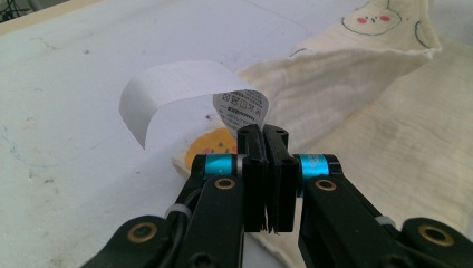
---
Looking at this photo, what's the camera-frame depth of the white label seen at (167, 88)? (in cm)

Roughly 10.6 cm.

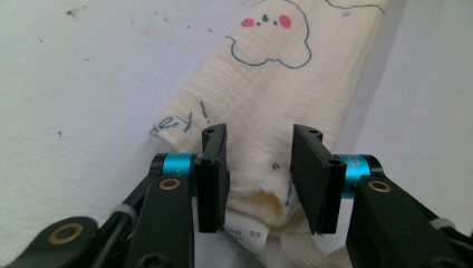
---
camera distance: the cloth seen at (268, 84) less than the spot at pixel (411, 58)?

Yes.

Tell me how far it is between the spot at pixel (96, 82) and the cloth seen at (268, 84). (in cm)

Roughly 9.3 cm.

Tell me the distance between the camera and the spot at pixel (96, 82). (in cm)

Roughly 13.1 cm.

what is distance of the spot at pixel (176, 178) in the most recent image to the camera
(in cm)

Roughly 7.2 cm.

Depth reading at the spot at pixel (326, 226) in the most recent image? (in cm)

Roughly 7.3 cm.

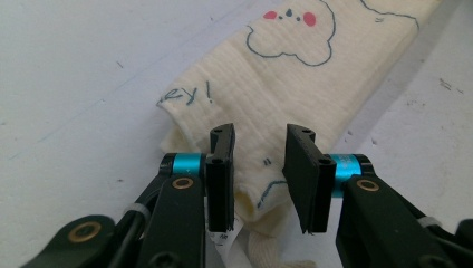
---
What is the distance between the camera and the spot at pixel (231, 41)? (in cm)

Roughly 12.1 cm.

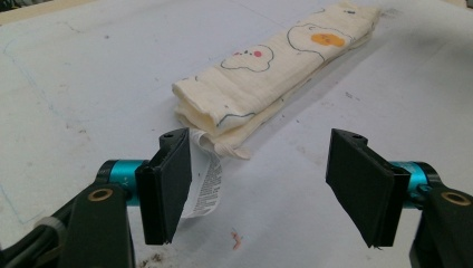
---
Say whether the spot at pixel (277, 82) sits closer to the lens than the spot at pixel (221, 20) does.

Yes.

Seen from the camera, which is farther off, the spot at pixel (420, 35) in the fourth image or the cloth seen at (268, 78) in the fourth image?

The spot at pixel (420, 35) in the fourth image.

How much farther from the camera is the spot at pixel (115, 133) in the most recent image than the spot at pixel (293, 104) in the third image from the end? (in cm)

8.3 cm.

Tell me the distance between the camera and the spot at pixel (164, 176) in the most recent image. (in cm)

Roughly 7.4 cm.

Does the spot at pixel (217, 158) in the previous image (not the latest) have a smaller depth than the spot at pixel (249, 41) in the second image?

Yes.

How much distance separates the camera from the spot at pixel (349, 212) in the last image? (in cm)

Roughly 8.7 cm.

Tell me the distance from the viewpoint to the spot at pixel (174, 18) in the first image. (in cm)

Roughly 28.3 cm.

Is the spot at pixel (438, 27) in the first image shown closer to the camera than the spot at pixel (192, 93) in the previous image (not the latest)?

No.

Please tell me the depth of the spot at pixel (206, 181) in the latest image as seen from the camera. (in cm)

Roughly 18.0 cm.

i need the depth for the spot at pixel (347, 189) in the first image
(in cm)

Roughly 6.8 cm.

